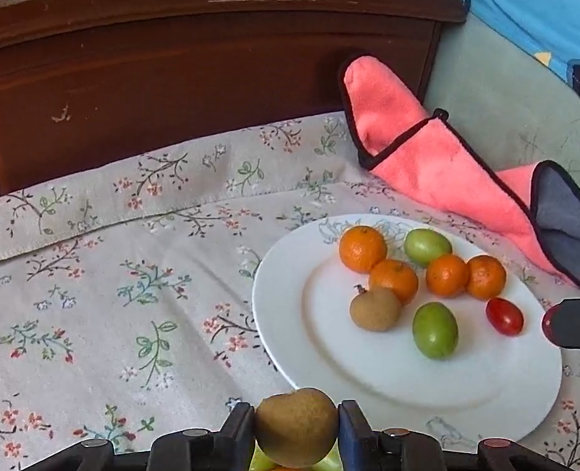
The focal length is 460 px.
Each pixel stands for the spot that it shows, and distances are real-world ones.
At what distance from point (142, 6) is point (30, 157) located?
0.466 feet

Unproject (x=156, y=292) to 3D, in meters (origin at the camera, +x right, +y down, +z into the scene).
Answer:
(-0.084, 0.034, 0.281)

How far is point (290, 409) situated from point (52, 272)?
23.1 cm

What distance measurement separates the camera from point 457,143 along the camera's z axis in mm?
419

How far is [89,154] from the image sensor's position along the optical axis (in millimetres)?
343

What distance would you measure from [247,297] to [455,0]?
37.0 cm

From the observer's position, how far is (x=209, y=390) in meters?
0.229

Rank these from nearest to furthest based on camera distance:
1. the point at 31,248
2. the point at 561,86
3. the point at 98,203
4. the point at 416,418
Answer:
1. the point at 416,418
2. the point at 31,248
3. the point at 98,203
4. the point at 561,86

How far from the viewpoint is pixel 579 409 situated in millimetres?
238

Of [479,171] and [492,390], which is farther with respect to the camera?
[479,171]

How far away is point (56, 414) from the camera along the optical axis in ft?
0.680

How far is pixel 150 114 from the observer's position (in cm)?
35.2

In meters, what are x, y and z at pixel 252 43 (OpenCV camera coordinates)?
(-0.031, -0.161, 0.361)

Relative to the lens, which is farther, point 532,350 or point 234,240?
point 234,240

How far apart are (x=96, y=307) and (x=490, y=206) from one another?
12.79 inches

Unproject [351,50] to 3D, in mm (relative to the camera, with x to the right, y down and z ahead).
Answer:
(57, -178, 415)

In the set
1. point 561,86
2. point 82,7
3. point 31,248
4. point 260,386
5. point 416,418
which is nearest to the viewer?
point 416,418

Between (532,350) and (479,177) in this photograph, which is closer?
(532,350)

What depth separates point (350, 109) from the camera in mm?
423

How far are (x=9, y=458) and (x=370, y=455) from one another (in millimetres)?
192

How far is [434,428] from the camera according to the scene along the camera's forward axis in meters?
0.209

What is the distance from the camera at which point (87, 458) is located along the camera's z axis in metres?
0.082

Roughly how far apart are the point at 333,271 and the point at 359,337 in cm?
5.8
